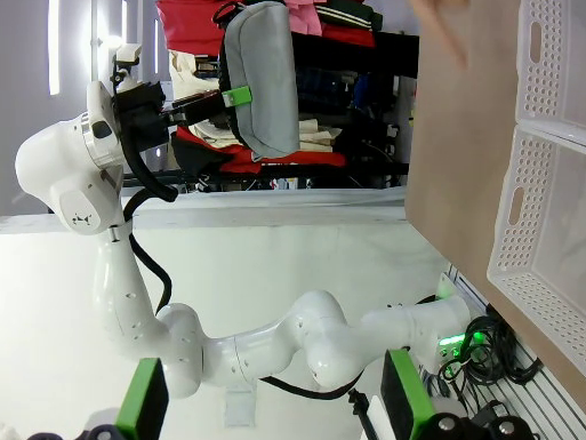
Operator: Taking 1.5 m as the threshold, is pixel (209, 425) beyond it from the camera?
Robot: yes
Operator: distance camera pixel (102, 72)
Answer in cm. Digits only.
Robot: 400.5
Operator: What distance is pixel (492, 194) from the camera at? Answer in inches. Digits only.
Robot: 24.4
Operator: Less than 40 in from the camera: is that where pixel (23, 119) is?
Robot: no
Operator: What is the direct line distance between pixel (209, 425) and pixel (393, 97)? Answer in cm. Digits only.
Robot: 259.9
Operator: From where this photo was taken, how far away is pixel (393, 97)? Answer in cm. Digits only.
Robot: 299.5
